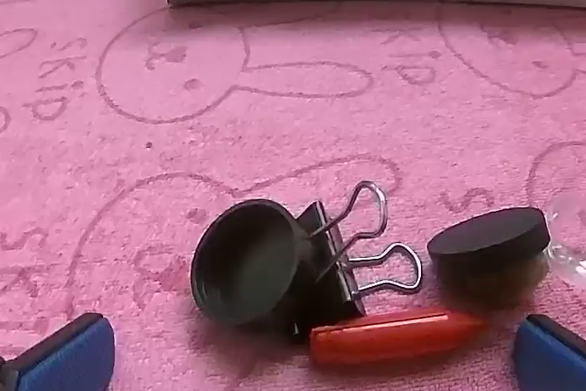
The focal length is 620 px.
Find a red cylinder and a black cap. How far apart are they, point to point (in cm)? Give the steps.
Red cylinder: at (397, 336), depth ≈ 14.7 cm
Black cap: at (244, 263), depth ≈ 16.0 cm
Difference in the image plane ≈ 4.2 cm
Depth difference = 16.0 − 14.7 = 1.3 cm
Straight-line distance = √(difference in the image plane² + depth difference²) = √(4.2² + 1.3²) = 4.4 cm
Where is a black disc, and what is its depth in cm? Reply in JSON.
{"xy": [488, 241], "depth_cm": 15.6}
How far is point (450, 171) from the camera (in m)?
0.200
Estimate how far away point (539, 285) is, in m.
0.169
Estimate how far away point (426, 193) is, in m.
0.194
